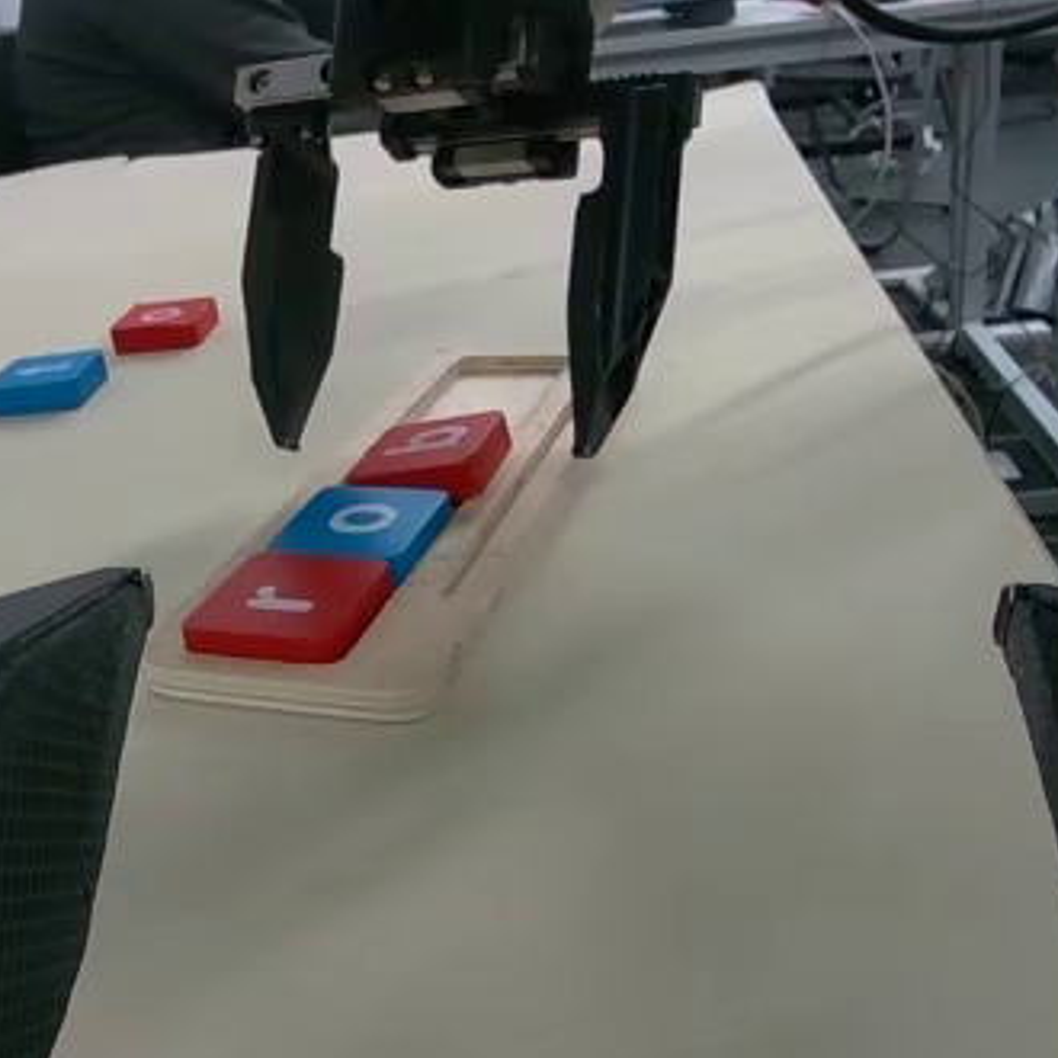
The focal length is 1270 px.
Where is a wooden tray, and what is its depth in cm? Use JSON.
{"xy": [399, 671], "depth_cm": 23.0}
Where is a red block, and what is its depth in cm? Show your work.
Pixel: (290, 607)
Endpoints: (205, 602), (377, 613)
Size in pixels = √((377 - 205)² + (613 - 602)²) = 172 px
True size ≈ 3.5 cm
Depth = focal length · true size / size in pixels = 1270 · 3.5 / 172 = 25.8 cm
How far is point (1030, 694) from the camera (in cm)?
9.9
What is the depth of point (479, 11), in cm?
23.0
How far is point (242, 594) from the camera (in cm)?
25.5
